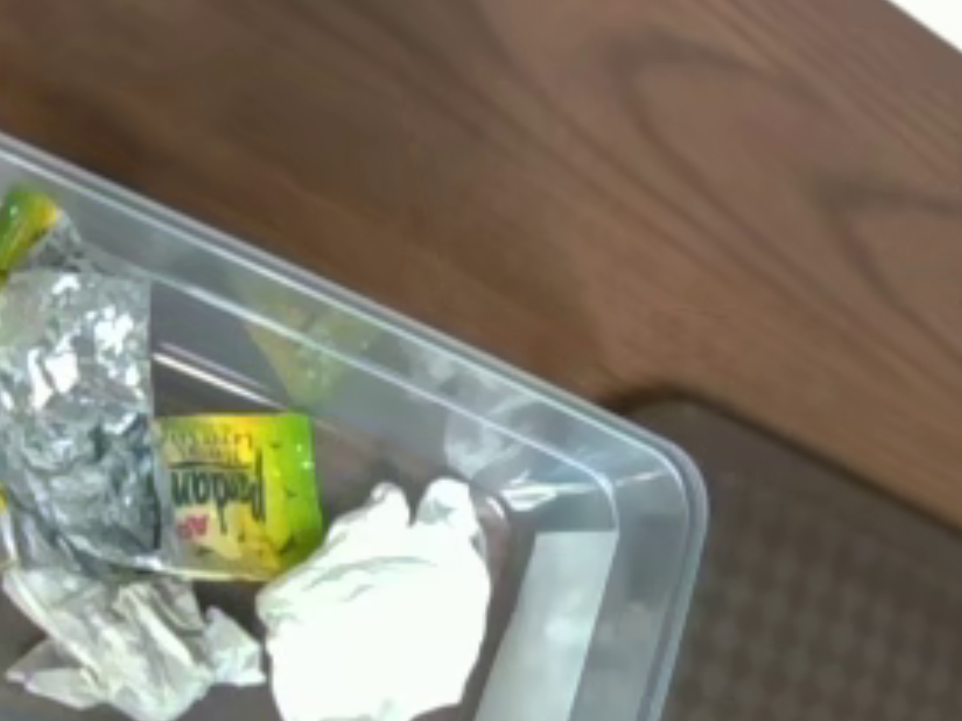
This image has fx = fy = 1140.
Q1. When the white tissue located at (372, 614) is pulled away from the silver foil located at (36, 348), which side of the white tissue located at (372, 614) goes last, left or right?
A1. left

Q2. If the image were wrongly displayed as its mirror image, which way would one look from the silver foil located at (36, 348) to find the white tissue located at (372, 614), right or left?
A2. left

